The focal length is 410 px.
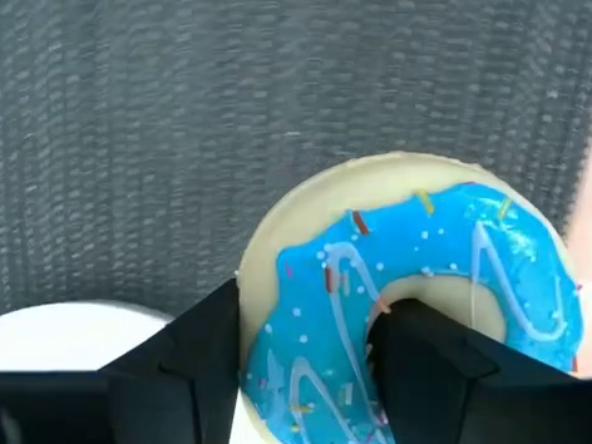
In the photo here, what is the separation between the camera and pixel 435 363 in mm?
68

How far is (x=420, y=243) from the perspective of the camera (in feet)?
0.263

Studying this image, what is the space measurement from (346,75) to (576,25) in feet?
0.309

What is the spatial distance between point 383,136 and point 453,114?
31 mm

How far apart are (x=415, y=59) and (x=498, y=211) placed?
0.372 ft

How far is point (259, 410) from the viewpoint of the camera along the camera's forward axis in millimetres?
85

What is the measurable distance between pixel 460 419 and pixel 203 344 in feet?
0.137

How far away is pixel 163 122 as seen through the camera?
0.178 m

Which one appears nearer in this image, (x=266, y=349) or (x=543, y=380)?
(x=543, y=380)

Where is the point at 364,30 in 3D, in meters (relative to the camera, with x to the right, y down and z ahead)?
(0.028, -0.079, 0.171)

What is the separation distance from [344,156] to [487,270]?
109 millimetres

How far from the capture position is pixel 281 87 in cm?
17.5

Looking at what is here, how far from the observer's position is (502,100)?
179 millimetres

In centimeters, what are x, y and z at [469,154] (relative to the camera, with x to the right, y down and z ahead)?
(7.6, -2.9, 18.4)

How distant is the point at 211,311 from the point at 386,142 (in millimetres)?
127

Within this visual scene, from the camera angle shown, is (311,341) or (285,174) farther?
(285,174)

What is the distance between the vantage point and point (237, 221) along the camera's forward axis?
0.619 feet

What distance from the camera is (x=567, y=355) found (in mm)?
87

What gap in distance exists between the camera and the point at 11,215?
0.609ft

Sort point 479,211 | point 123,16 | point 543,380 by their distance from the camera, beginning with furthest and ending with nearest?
point 123,16 → point 479,211 → point 543,380

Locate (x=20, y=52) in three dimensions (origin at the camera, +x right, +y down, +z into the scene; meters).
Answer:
(-0.120, -0.074, 0.169)

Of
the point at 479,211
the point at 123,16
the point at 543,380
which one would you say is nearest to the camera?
the point at 543,380

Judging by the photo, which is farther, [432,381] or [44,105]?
[44,105]
